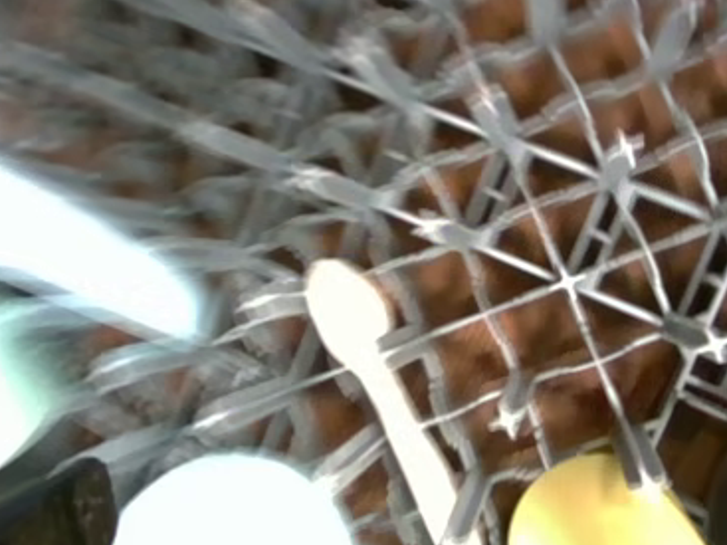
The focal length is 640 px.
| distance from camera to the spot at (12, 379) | 31.1 cm. |
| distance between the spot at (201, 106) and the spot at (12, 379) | 16.4 cm. |
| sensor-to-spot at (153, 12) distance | 35.8 cm. |
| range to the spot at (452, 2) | 31.5 cm. |
